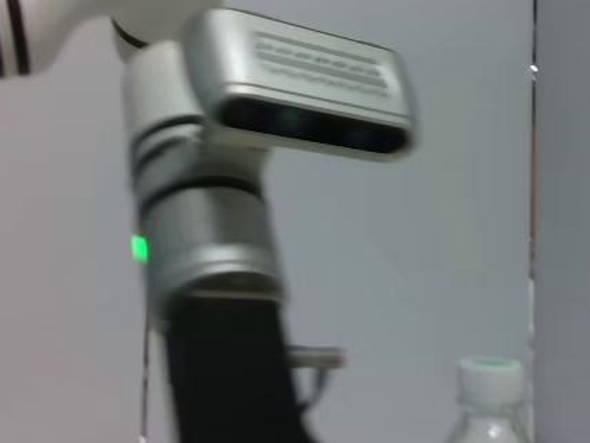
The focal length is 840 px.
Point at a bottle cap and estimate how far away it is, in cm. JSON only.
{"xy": [490, 381], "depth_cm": 39.9}
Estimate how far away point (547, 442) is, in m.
0.895
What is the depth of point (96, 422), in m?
0.770
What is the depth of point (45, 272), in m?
0.755
